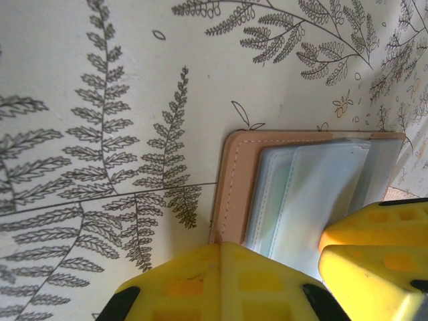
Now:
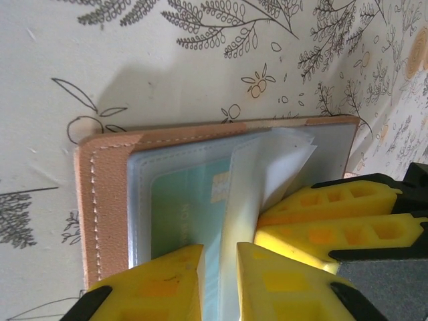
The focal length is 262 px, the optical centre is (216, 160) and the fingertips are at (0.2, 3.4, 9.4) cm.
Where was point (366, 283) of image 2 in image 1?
out of view
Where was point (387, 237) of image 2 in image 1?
out of view
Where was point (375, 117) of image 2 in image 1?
[417, 136]
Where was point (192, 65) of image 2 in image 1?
[306, 91]
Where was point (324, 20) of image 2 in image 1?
[392, 53]
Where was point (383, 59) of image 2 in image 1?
out of view
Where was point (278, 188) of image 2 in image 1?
[340, 197]
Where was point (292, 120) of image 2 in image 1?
[362, 133]
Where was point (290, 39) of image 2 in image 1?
[367, 69]
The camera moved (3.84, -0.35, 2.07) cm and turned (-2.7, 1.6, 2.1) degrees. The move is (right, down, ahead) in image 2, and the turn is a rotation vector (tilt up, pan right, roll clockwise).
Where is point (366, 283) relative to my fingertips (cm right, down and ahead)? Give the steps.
In image 1: out of view, so can't triangulate
Depth by eye ≈ 8.8 cm
Right of the camera = (x - centre x) · depth / focal length = (366 - 216) · 8.8 / 262 = 5.0 cm
Down from the camera = (y - centre y) · depth / focal length = (283 - 160) · 8.8 / 262 = 4.1 cm
From the fingertips = (right, down, depth) - fingertips = (5.0, 4.1, 8.8) - (0.2, 3.4, 9.4) = (4.8, 0.7, -0.6) cm
If I closed now, would that point be between the fingertips? maybe
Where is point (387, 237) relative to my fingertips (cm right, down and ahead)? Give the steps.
In image 1: out of view, so can't triangulate
Depth by eye ≈ 10.0 cm
Right of the camera = (x - centre x) · depth / focal length = (387 - 216) · 10.0 / 262 = 6.5 cm
Down from the camera = (y - centre y) · depth / focal length = (237 - 160) · 10.0 / 262 = 2.9 cm
From the fingertips = (right, down, depth) - fingertips = (6.5, 2.9, 10.0) - (0.2, 3.4, 9.4) = (6.3, -0.5, 0.6) cm
If I closed now, would that point be between the fingertips? no
